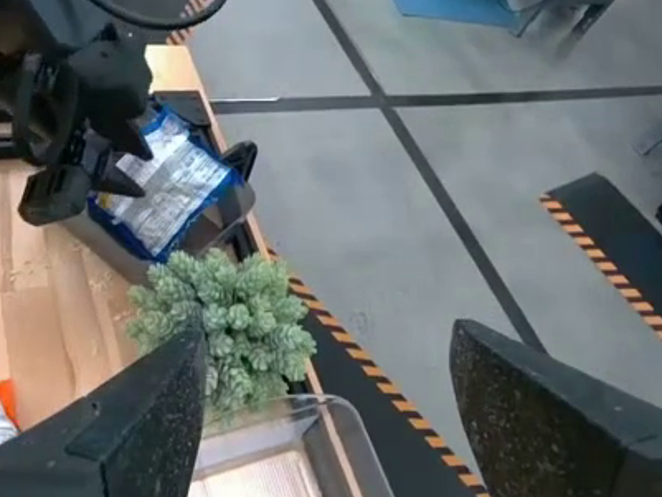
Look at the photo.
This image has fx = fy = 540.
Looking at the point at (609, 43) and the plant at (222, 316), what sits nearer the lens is the plant at (222, 316).
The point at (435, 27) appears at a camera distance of 293 cm.
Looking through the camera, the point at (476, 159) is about 238 cm away.
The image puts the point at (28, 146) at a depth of 37 cm.
